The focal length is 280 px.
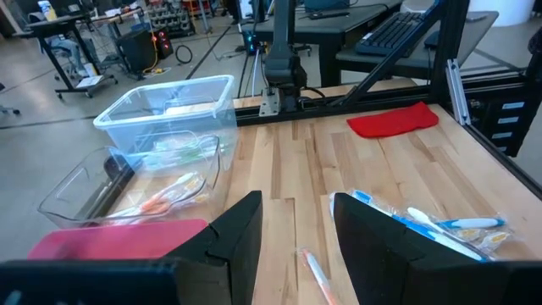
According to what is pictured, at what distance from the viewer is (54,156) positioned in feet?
8.166

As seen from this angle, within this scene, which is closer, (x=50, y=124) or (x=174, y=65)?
(x=50, y=124)

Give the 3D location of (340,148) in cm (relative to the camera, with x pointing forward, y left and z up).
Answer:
(57.6, -14.2, 1.3)

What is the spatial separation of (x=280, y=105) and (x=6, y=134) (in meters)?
3.832

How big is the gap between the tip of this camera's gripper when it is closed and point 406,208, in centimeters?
37.5

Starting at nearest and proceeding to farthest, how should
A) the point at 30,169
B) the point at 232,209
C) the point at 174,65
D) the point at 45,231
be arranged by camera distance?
the point at 232,209
the point at 45,231
the point at 30,169
the point at 174,65

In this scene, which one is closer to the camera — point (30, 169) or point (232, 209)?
point (232, 209)

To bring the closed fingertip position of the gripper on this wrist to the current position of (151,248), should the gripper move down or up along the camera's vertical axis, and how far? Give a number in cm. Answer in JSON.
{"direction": "down", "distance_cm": 12.2}

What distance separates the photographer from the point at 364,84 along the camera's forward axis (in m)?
0.670

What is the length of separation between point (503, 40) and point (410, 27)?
3105mm

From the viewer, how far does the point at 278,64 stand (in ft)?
2.053

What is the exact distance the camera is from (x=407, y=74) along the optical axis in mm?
756

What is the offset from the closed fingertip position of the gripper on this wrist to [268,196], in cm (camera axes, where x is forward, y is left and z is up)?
(38.5, 2.0, -5.5)

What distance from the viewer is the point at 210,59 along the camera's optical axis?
13.545 ft

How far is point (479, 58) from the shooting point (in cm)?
274.0

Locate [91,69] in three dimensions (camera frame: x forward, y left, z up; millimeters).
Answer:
(3792, 2546, 1190)

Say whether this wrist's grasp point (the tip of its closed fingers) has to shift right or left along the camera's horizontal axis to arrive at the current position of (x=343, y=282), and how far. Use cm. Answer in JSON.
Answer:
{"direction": "right", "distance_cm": 7.8}

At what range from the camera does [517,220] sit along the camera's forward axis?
1.230ft

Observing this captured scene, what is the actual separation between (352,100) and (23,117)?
14.149ft

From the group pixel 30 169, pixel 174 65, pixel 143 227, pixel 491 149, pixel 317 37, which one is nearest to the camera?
pixel 143 227

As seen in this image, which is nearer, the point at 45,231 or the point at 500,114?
the point at 500,114

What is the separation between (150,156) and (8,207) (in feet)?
7.238

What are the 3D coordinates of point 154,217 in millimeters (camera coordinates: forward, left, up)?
(474, 206, -108)

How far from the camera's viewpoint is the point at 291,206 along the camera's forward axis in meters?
0.466

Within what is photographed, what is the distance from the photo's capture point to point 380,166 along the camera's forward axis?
0.512 metres

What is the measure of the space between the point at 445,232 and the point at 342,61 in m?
0.663

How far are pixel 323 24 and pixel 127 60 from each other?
12.936 ft
